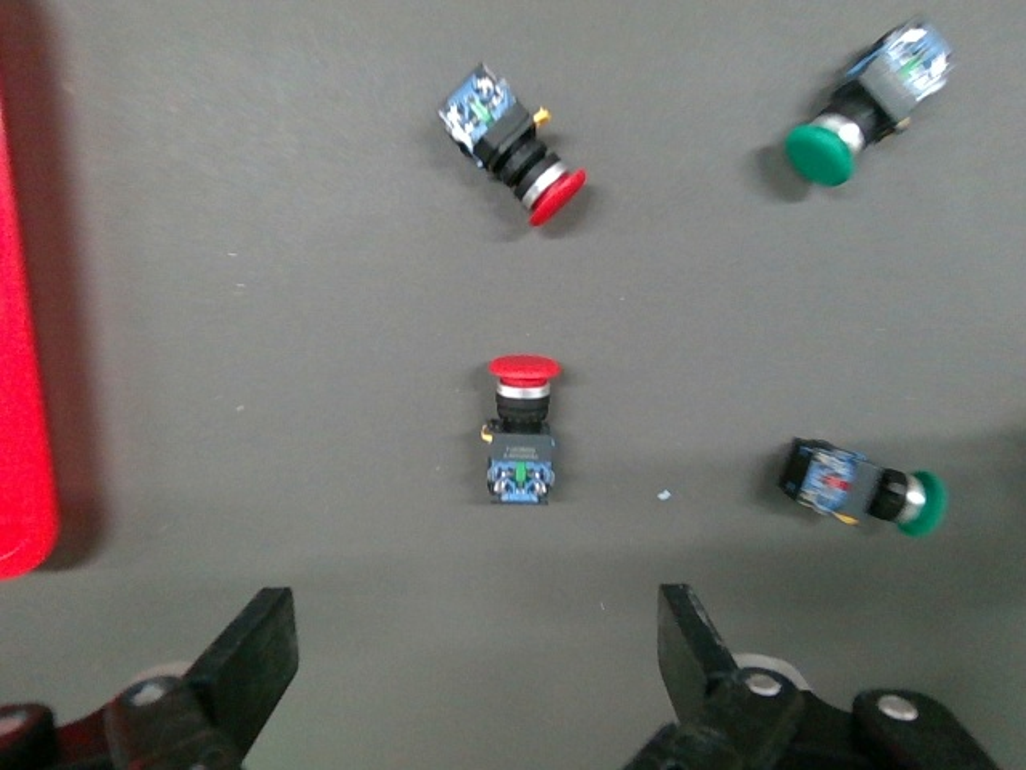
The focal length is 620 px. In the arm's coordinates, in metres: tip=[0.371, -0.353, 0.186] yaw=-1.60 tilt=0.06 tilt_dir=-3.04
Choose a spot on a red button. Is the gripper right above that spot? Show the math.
Red button: at (521, 435)
Where the gripper would land: (496, 458)
Offset right in the image ≈ 0.015 m
Offset up in the image ≈ 0.013 m
Image right, in the arm's axes = (cos(yaw), sin(yaw)) = (cos(-1.60), sin(-1.60)) = (-0.029, -1.000)
Image up, in the arm's axes = (-sin(yaw), cos(yaw)) = (1.000, -0.029)
Move = offset right · image right + offset up · image up = 0.015 · (-0.029, -1.000) + 0.013 · (1.000, -0.029) = (0.013, -0.015) m
Goal = tip + move = (0.371, -0.353) + (0.013, -0.015) = (0.384, -0.368) m
Length of the move = √(0.013² + (-0.015)²) = 0.01985 m
Lined up (within 0.02 m)? 0.01985 < 0.02, so yes
